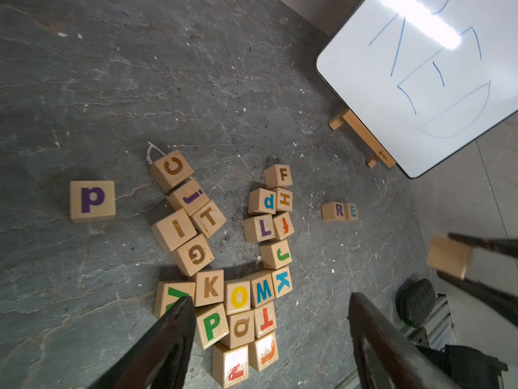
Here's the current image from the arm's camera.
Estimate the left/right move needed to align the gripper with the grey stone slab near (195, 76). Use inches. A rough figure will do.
4 inches left, approximately.
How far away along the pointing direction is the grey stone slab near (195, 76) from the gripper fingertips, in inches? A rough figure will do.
The grey stone slab near (195, 76) is 11 inches ahead.
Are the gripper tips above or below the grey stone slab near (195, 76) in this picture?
The gripper tips appear below the grey stone slab near (195, 76) in the picture.
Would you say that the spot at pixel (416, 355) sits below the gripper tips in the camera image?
Yes.
